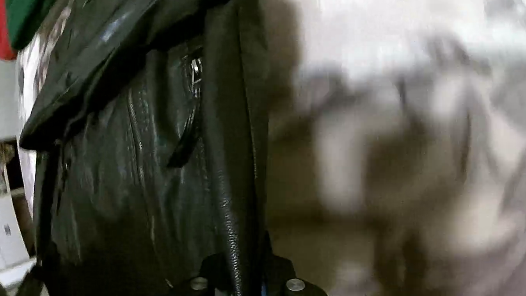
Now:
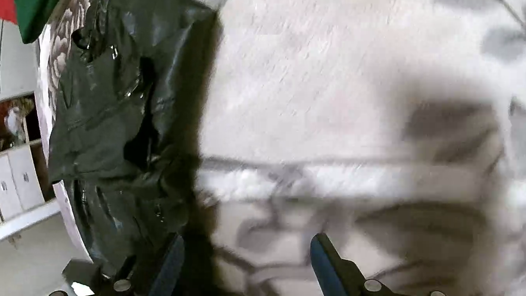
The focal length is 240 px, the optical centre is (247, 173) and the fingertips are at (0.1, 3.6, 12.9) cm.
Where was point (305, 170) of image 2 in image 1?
[447, 42]
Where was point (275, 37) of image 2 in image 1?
out of view
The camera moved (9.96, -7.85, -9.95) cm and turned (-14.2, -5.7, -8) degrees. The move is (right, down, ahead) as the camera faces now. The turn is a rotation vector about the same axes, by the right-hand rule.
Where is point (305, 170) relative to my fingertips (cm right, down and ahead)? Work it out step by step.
In image 1: (447, 42)
Lens distortion: too large to triangulate
Estimated depth ≈ 17.3 cm
Right of the camera = (x - centre x) * depth / focal length = (305 - 247) * 17.3 / 240 = 4.2 cm
Down from the camera = (y - centre y) * depth / focal length = (170 - 173) * 17.3 / 240 = -0.2 cm
Offset = (right, down, depth) - fingertips = (4.2, -0.2, 17.3) - (0.1, 3.6, 12.9) = (4.1, -3.8, 4.4) cm
Between the fingers? no
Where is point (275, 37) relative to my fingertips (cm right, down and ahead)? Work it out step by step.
In image 1: out of view, so can't triangulate
Estimated depth ≈ 15.4 cm
Right of the camera ≈ 2.0 cm
Down from the camera ≈ -9.9 cm
Offset = (right, down, depth) - fingertips = (2.0, -9.9, 15.4) - (0.1, 3.6, 12.9) = (1.9, -13.5, 2.5) cm
Between the fingers? no
